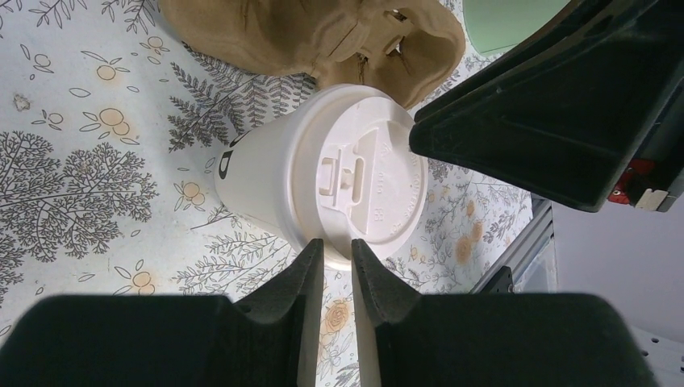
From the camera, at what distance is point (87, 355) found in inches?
1.21

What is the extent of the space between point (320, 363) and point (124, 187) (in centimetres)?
21.3

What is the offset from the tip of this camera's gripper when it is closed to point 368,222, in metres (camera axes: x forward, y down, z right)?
(0.015, -0.007, 0.014)

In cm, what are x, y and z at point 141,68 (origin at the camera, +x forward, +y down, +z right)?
(20.2, -7.5, -11.9)

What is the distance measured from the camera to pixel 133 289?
20.5 cm

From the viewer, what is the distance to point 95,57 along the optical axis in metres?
0.187

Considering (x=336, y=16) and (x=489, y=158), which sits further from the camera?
(x=336, y=16)

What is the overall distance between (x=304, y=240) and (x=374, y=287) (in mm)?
63

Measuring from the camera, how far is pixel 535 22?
15.31 inches

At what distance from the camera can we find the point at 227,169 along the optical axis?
0.208m

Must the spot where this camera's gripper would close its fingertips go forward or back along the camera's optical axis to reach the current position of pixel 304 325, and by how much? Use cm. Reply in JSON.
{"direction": "back", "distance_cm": 7.6}

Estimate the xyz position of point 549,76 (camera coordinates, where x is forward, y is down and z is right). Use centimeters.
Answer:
(12.4, -4.4, 7.5)

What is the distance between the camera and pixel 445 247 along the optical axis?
429 millimetres

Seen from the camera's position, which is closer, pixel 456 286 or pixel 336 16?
pixel 336 16

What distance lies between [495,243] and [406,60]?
34.1cm

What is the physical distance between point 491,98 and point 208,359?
5.39 inches

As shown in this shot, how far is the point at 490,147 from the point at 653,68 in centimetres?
5.6

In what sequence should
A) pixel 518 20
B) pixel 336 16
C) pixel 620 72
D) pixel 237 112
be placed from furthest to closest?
pixel 518 20, pixel 237 112, pixel 336 16, pixel 620 72

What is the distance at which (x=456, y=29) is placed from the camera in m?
0.252

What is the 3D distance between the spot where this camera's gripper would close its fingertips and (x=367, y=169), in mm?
37

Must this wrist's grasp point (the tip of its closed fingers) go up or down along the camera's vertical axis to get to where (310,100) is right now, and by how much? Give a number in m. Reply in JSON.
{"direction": "up", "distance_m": 0.061}

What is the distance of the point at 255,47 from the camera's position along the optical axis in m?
0.228

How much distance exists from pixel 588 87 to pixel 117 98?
228mm

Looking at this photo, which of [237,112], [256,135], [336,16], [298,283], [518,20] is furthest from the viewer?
[518,20]

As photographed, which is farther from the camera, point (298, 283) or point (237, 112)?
point (237, 112)

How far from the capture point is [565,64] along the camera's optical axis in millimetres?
120

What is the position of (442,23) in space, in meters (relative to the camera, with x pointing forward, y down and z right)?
(0.241, -0.122, 0.069)
